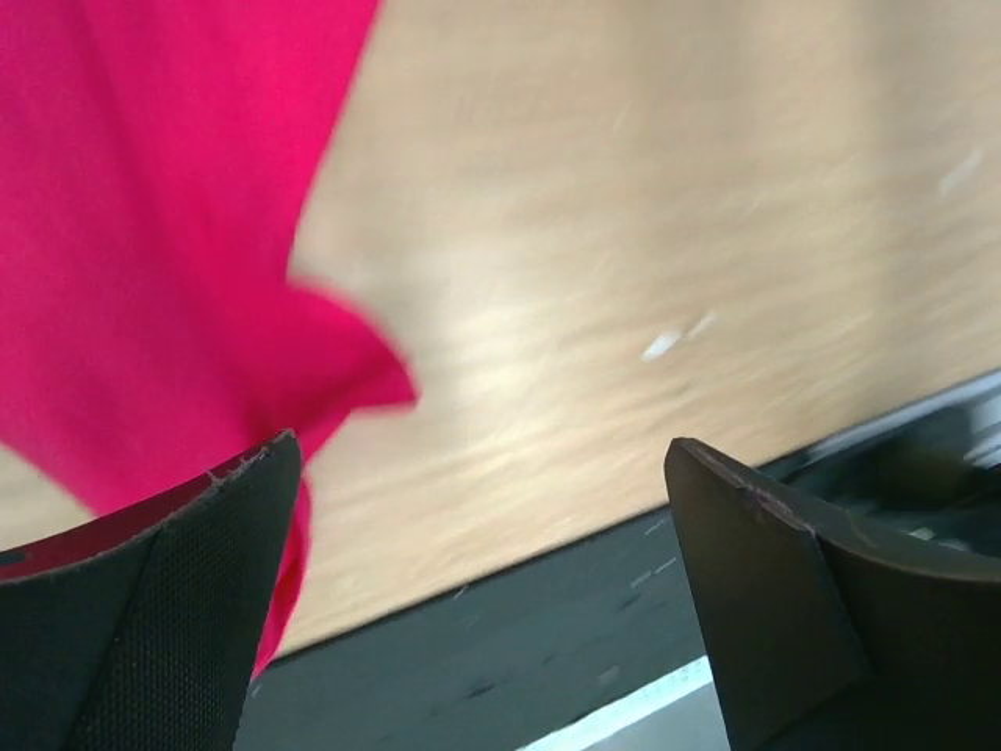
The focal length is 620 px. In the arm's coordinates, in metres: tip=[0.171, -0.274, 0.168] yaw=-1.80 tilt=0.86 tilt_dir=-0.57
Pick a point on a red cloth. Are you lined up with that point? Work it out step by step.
Red cloth: pixel (165, 124)
Spot straight below the gripper: (372, 390)
Gap right in the picture ≈ -0.084 m
Gap up in the picture ≈ 0.114 m
Picture right, in the arm's axes = (cos(yaw), sin(yaw)) = (cos(-1.80), sin(-1.80)) = (-0.227, -0.974)
Picture up, in the arm's axes = (-sin(yaw), cos(yaw)) = (0.974, -0.227)
Move = gap right · picture right + gap up · picture up = -0.084 · (-0.227, -0.974) + 0.114 · (0.974, -0.227) = (0.130, 0.056) m
Goal = tip + move = (0.171, -0.274) + (0.130, 0.056) = (0.301, -0.218) m
Distance to move = √(0.130² + 0.056²) = 0.142 m
Lined up (within 0.02 m)? 0.142 ≥ 0.02, so no
